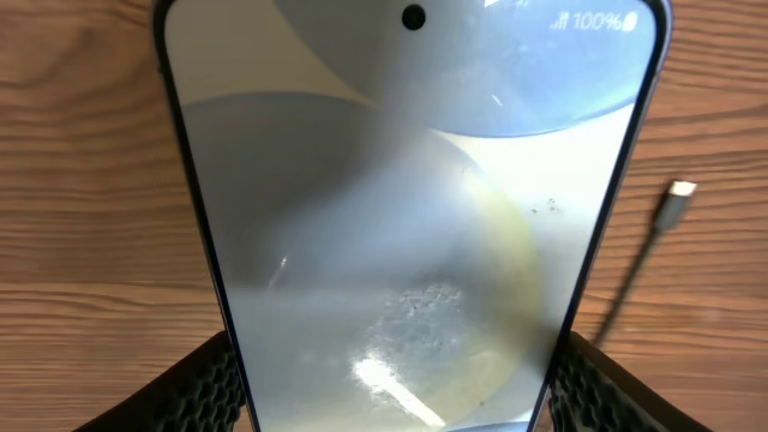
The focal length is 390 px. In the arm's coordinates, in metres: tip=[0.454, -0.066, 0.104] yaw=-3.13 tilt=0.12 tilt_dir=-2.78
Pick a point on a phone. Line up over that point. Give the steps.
Phone: pixel (406, 130)
Where the gripper would land: (381, 354)
Error right in the image ≈ 0.002 m
Error up in the image ≈ 0.057 m
Image right, in the arm's axes = (cos(yaw), sin(yaw)) = (cos(-3.13), sin(-3.13)) = (-1.000, -0.012)
Image up, in the arm's axes = (-sin(yaw), cos(yaw)) = (0.012, -1.000)
Move = error right * image right + error up * image up = 0.002 * (-1.000, -0.012) + 0.057 * (0.012, -1.000) = (-0.001, -0.057) m
Goal = tip + move = (0.454, -0.066) + (-0.001, -0.057) = (0.453, -0.123) m
Length of the move = sqrt((-0.001)^2 + (-0.057)^2) = 0.057 m
Lined up before moving (within 0.02 m)? 0.057 >= 0.02, so no
